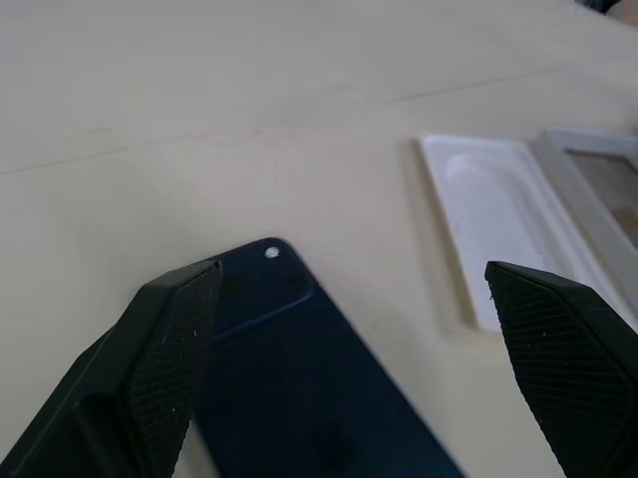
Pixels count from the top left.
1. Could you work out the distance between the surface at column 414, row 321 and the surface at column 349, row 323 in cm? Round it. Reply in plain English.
Approximately 3 centimetres.
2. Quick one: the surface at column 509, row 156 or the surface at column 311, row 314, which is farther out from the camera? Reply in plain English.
That's the surface at column 509, row 156.
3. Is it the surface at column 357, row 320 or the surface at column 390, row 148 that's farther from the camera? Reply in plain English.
The surface at column 390, row 148.
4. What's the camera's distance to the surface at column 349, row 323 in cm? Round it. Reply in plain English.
It's 17 centimetres away.
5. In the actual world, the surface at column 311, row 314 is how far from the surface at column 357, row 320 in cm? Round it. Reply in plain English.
It's about 2 centimetres.
